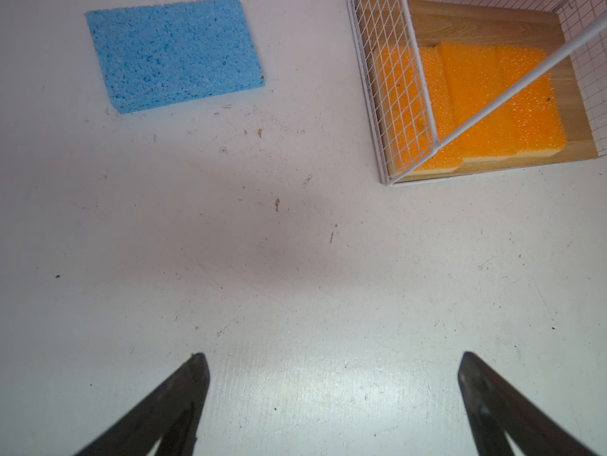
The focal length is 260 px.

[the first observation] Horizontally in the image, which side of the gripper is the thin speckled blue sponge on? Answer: left
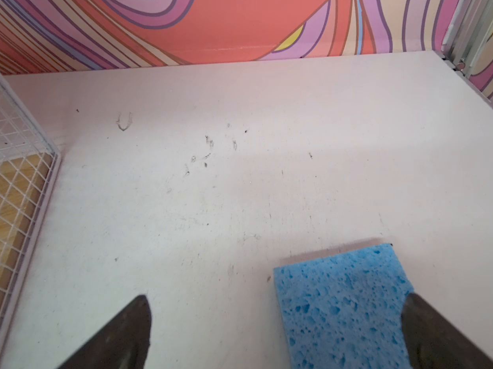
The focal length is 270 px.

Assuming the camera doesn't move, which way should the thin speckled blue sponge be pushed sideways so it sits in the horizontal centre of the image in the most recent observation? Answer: left
